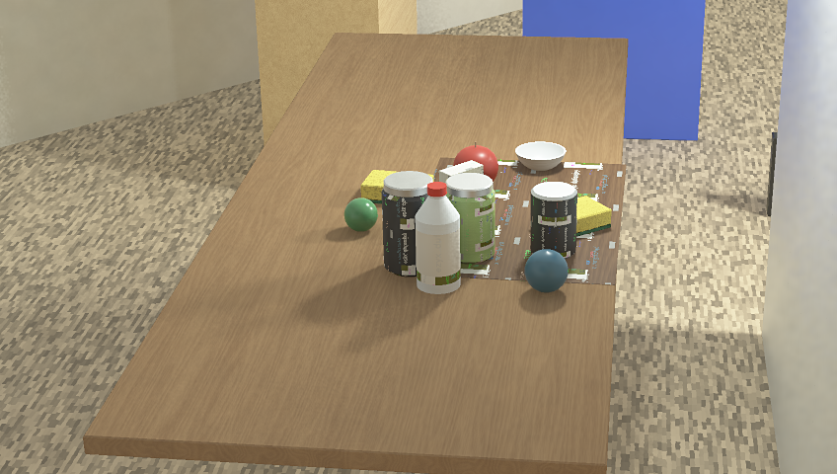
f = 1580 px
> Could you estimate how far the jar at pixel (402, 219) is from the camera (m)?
2.45
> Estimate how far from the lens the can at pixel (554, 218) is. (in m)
2.50
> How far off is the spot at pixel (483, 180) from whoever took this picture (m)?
2.51
